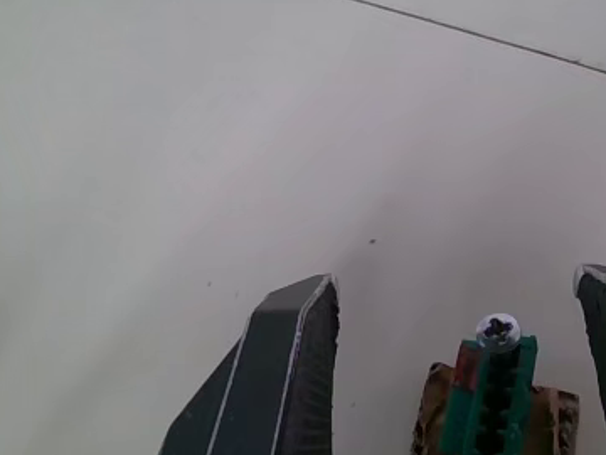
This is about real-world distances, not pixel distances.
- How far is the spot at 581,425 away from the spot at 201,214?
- 8 cm.
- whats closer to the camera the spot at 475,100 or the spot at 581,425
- The spot at 581,425.
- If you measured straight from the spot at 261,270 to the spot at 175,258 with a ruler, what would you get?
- 2 cm.
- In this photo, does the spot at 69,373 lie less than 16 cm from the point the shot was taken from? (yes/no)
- Yes.
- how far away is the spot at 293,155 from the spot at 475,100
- 4 cm.
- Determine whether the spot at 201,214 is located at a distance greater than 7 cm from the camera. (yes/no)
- Yes.
